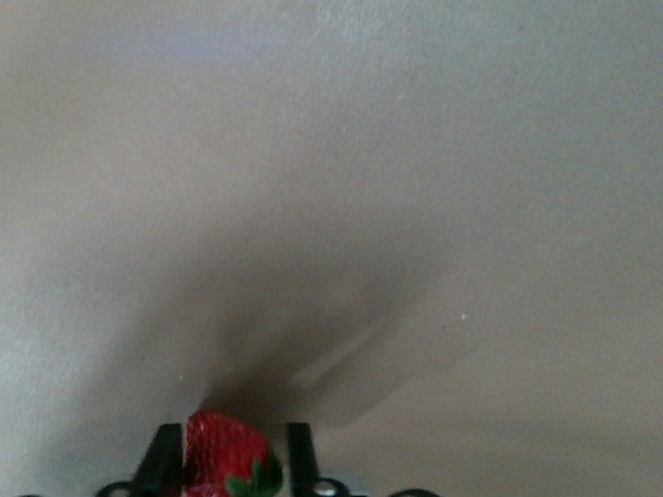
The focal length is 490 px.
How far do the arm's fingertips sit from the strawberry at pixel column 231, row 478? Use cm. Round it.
Around 2 centimetres
